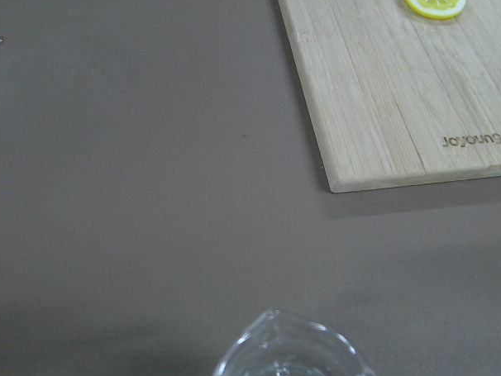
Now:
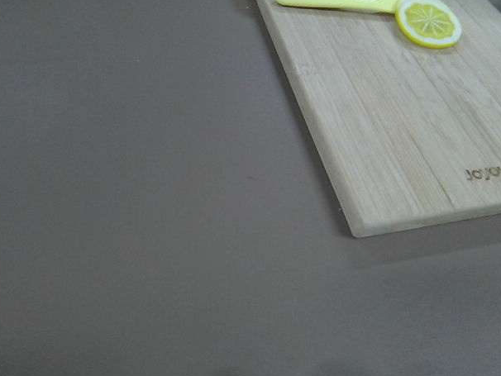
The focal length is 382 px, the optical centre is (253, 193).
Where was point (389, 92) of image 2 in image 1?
[383, 61]
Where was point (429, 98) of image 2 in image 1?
[421, 68]
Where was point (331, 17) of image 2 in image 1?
out of view
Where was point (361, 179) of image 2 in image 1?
[343, 141]
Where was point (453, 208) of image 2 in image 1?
[424, 171]
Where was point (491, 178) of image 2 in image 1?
[467, 145]
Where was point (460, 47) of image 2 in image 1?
[463, 18]
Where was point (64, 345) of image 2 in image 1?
[79, 262]
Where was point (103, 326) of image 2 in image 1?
[111, 250]
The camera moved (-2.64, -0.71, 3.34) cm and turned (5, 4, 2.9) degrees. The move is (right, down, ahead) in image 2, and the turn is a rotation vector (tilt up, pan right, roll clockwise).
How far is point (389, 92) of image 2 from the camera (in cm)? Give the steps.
Same point in image 1: (383, 61)
Lens distortion: small
With the camera's turn undone = (383, 61) rotated by (-5, -4, -2.9) degrees = (345, 94)
Disparity in x = 345 - 389 = -44 px
Pixels from centre = 345 - 253 = 92 px
Depth = (focal length * move right - pixels from centre * move ahead) / disparity = (382 * (-2.64) - 92 * 3.34) / (-44) = (-1008.48 - 307.28) / (-44) = -1315.76 / (-44) = 29.9 cm
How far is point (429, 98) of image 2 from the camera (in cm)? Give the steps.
Same point in image 1: (421, 68)
Lens distortion: small
With the camera's turn undone = (421, 68) rotated by (-5, -4, -2.9) degrees = (381, 100)
Disparity in x = 381 - 429 = -48 px
Pixels from centre = 381 - 253 = 128 px
Depth = (focal length * move right - pixels from centre * move ahead) / disparity = (382 * (-2.64) - 128 * 3.34) / (-48) = (-1008.48 - 427.52) / (-48) = -1436 / (-48) = 29.9 cm
